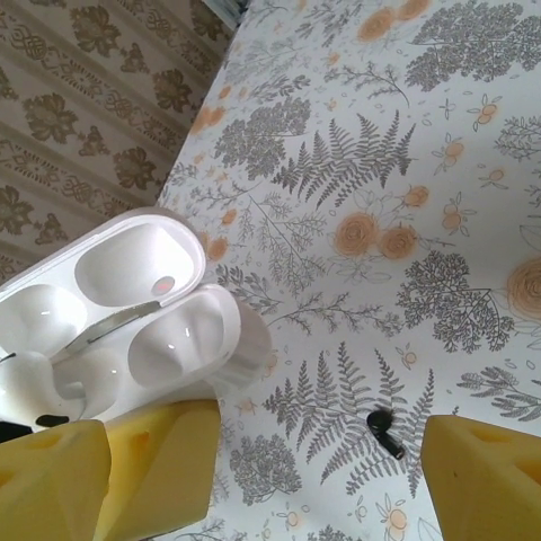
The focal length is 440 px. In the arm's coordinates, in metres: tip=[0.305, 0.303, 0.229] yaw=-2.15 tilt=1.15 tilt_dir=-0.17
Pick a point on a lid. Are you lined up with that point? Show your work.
Lid: at (142, 258)
Where the gripper would land if it went straight down: (532, 493)
Gap right in the picture ≈ -0.025 m
Gap up in the picture ≈ 0.048 m
Picture right, in the arm's axes = (cos(yaw), sin(yaw)) = (cos(-2.15), sin(-2.15)) = (-0.547, -0.837)
Picture up, in the arm's axes = (-sin(yaw), cos(yaw)) = (0.837, -0.547)
Move = gap right × picture right + gap up × picture up = -0.025 × (-0.547, -0.837) + 0.048 × (0.837, -0.547) = (0.054, -0.005) m
New position = tip + move = (0.305, 0.303) + (0.054, -0.005) = (0.359, 0.298) m
Length of the move = √(0.054² + (-0.005)²) = 0.054 m
Lined up (within 0.02 m)? 0.054 ≥ 0.02, so no
